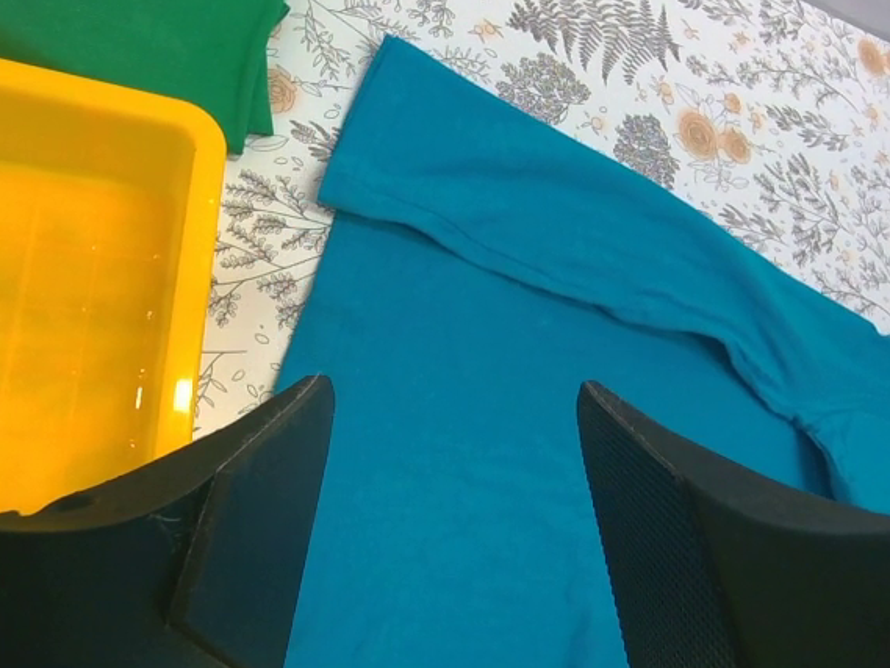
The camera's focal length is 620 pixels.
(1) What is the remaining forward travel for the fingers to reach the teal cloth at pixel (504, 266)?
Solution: 17.2 cm
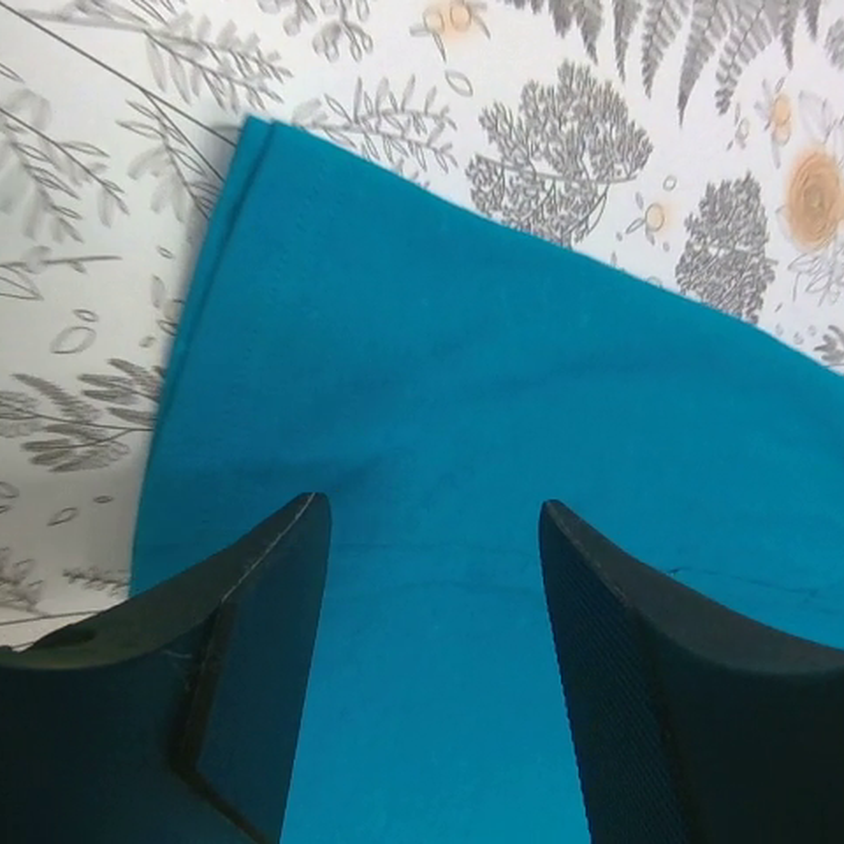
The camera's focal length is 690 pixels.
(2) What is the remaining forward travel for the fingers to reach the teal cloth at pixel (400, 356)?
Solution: 5.4 cm
